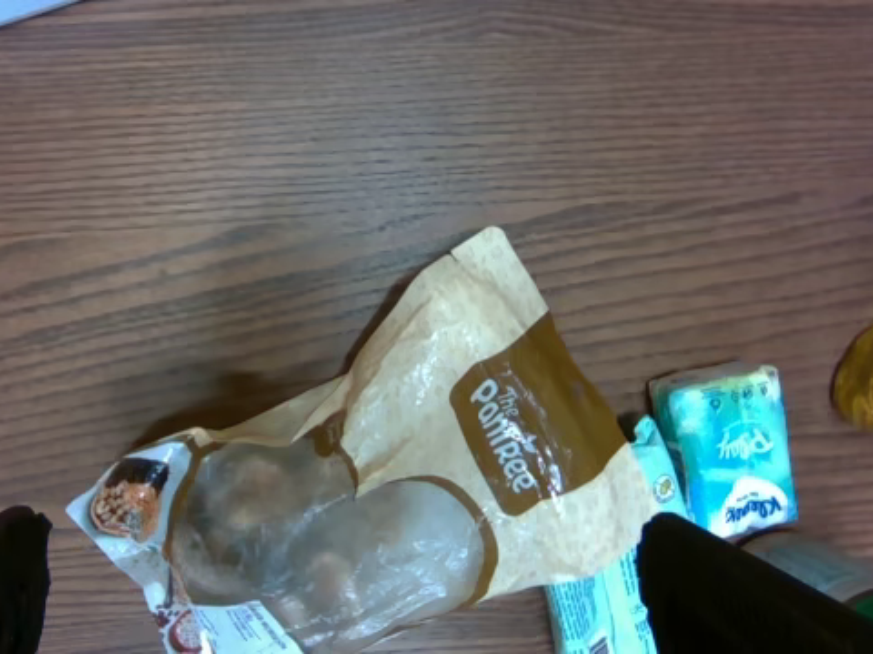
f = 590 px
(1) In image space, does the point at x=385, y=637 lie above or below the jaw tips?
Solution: Below.
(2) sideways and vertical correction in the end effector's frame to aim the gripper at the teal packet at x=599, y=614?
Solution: 11.1 centimetres right; 16.2 centimetres down.
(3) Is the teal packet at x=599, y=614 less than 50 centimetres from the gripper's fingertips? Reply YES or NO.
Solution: YES.
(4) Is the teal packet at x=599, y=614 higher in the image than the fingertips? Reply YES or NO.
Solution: NO.
